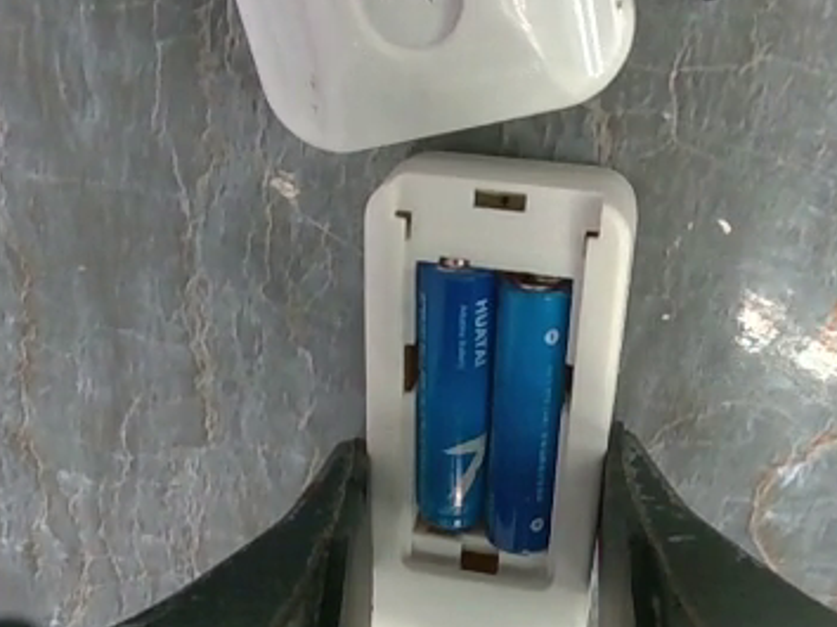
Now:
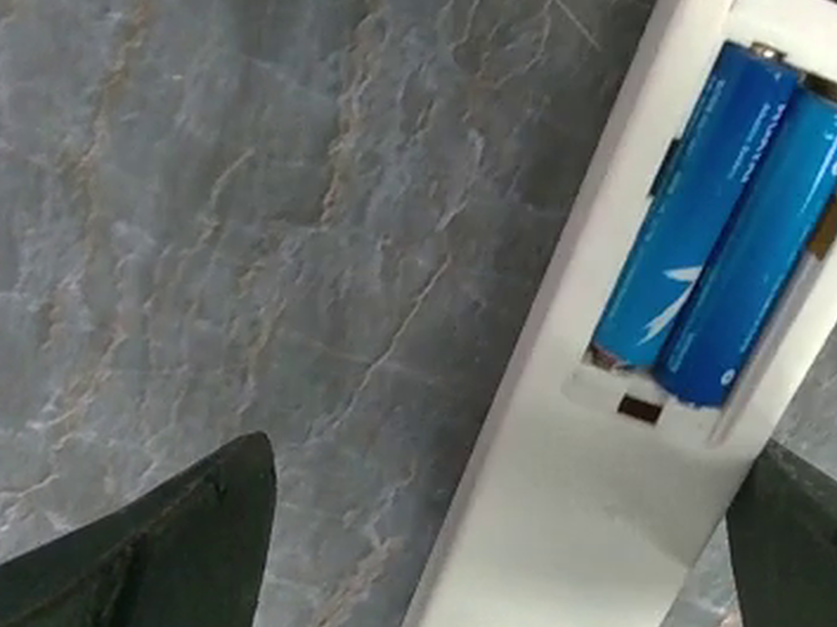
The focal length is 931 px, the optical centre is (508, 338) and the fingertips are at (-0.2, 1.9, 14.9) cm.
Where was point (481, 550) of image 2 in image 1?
out of view
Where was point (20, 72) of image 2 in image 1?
out of view
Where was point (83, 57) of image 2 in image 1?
out of view
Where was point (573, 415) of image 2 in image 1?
[423, 581]
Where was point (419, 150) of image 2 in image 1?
[264, 371]
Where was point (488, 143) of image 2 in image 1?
[315, 354]
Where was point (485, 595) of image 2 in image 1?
out of view
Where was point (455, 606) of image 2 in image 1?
out of view
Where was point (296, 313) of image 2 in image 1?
[214, 516]
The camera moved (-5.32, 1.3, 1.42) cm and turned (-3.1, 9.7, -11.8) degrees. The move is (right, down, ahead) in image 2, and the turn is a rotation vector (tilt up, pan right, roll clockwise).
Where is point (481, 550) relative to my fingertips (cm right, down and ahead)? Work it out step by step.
In image 1: out of view, so can't triangulate
Depth by eye ≈ 13.9 cm
Right of the camera = (x - centre x) × depth / focal length = (481 - 508) × 13.9 / 931 = -0.4 cm
Down from the camera = (y - centre y) × depth / focal length = (550 - 338) × 13.9 / 931 = 3.2 cm
From the fingertips = (right, down, depth) - fingertips = (-0.4, 3.2, 13.9) - (-0.2, 1.9, 14.9) = (-0.2, 1.3, -1.0) cm
Would the fingertips close on that exact spot? yes
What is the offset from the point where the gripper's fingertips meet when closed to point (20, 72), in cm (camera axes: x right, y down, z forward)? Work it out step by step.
In image 1: out of view, so can't triangulate
Depth by eye ≈ 13.1 cm
Right of the camera = (x - centre x) × depth / focal length = (20 - 508) × 13.1 / 931 = -6.9 cm
Down from the camera = (y - centre y) × depth / focal length = (72 - 338) × 13.1 / 931 = -3.7 cm
From the fingertips = (right, down, depth) - fingertips = (-6.9, -3.7, 13.1) - (-0.2, 1.9, 14.9) = (-6.7, -5.6, -1.8) cm
Would the fingertips close on that exact spot? no
